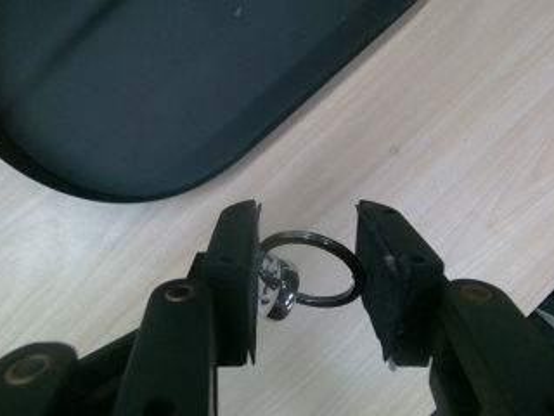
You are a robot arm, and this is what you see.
is the black oval tray at (122, 96) further away than 280 millimetres from cam
Nope.

is the spot at pixel (494, 281) further away than 490 millimetres from cam
Nope.

is the spot at pixel (177, 91) further away than 320 millimetres from cam
Nope.

is the spot at pixel (231, 337) further away than 180 millimetres from cam
Nope.

is the spot at pixel (251, 170) further away than 100 millimetres from cam
Yep.

